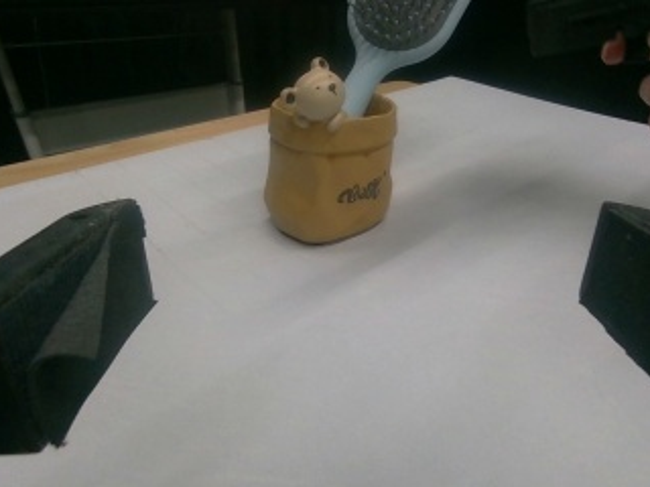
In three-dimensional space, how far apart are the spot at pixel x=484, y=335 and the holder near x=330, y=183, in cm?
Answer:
approx 11.7 centimetres
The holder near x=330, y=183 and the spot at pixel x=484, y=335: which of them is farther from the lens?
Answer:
Farther: the holder near x=330, y=183
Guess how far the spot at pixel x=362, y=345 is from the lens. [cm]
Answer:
The camera is 20.6 centimetres from the spot at pixel x=362, y=345.
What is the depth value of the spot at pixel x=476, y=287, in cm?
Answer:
Approximately 24.3 centimetres.
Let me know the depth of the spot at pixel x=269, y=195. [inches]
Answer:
That's 11.0 inches.
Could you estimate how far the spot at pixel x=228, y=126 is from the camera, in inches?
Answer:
18.7 inches.
